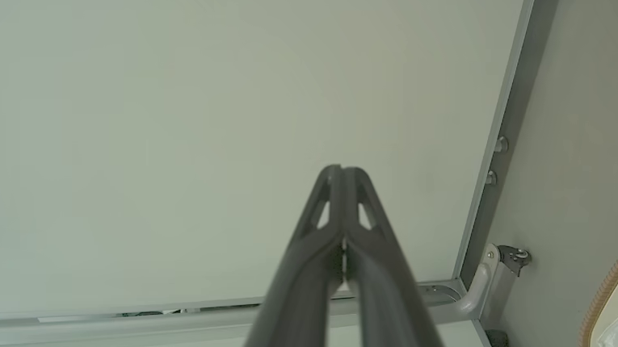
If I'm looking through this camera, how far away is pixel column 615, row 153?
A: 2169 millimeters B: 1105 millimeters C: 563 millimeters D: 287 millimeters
C

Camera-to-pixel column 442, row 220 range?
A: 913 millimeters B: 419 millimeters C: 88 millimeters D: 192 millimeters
A

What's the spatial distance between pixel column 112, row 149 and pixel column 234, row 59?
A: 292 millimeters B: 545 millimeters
A

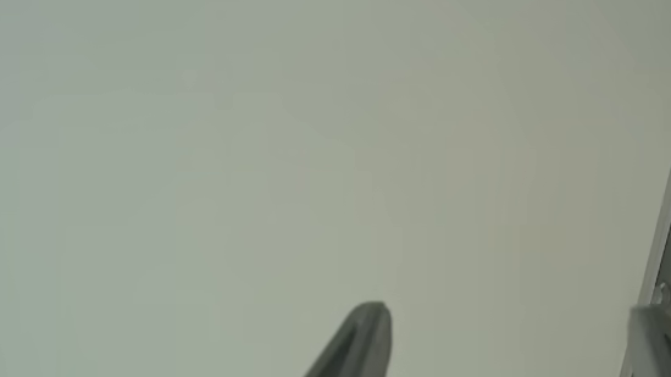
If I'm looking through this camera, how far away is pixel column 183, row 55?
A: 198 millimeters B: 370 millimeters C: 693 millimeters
C

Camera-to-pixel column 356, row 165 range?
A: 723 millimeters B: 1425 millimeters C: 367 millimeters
A

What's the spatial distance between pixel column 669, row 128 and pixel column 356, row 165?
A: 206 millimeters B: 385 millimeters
B

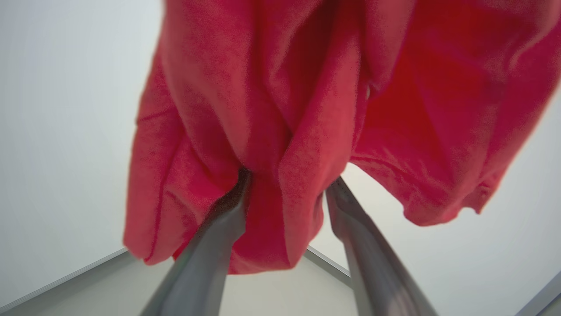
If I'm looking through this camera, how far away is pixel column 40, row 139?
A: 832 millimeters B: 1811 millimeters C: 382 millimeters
C

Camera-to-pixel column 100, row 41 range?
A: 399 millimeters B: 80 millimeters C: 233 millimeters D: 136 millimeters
A

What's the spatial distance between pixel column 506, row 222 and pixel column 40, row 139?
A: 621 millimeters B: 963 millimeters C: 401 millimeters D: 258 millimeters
B

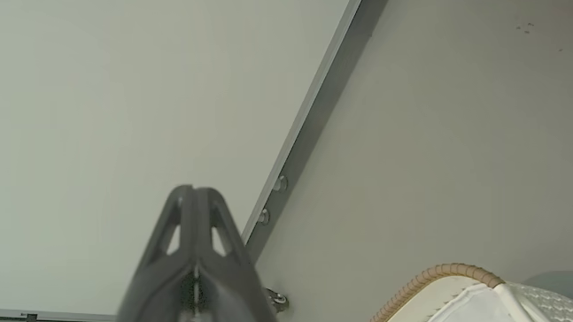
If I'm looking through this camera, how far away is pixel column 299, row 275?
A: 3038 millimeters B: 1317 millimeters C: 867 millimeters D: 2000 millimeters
C

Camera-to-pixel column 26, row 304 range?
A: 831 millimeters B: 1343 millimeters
A

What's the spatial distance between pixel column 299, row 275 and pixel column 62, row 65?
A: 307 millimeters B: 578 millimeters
B

